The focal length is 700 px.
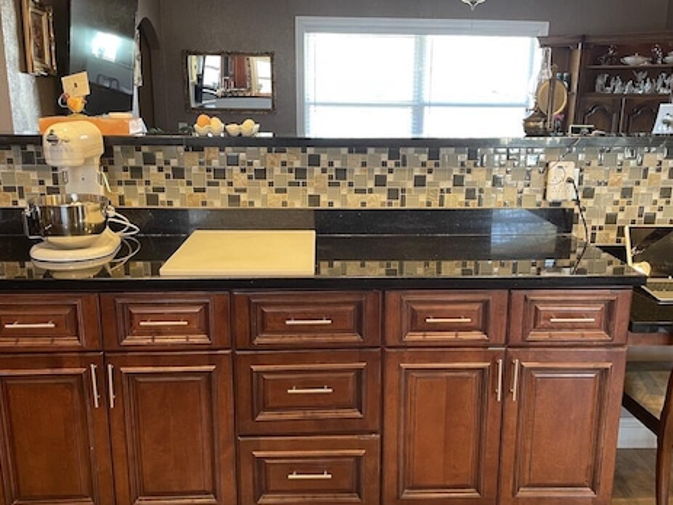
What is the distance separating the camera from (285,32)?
6.70 meters

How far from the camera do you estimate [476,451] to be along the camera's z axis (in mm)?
1986

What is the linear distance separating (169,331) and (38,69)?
2.48m

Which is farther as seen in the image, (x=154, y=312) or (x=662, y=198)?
(x=662, y=198)

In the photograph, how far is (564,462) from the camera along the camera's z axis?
2000mm

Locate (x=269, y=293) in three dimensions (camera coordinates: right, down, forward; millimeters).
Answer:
(-176, 108, 1841)

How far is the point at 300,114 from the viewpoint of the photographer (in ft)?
22.5

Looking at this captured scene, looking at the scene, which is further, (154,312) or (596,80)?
(596,80)

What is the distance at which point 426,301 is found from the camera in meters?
1.87

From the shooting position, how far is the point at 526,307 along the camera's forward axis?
1.88 m

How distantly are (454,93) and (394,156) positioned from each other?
4.99 meters

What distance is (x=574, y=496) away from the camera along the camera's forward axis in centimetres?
202

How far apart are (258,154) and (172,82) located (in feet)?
15.3

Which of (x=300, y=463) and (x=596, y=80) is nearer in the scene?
(x=300, y=463)

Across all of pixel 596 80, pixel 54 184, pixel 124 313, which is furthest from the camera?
pixel 596 80

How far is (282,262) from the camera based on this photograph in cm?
192

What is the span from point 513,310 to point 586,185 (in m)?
0.70

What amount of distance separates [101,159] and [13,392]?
789 mm

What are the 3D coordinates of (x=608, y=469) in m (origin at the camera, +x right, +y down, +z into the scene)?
(0.79, 0.63, 2.00)

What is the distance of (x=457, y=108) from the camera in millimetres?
7076

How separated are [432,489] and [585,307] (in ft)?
2.24

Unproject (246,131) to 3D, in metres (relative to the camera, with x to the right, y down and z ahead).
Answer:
(-0.30, -0.40, 2.36)

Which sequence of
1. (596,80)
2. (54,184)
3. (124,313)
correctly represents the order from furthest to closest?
(596,80), (54,184), (124,313)
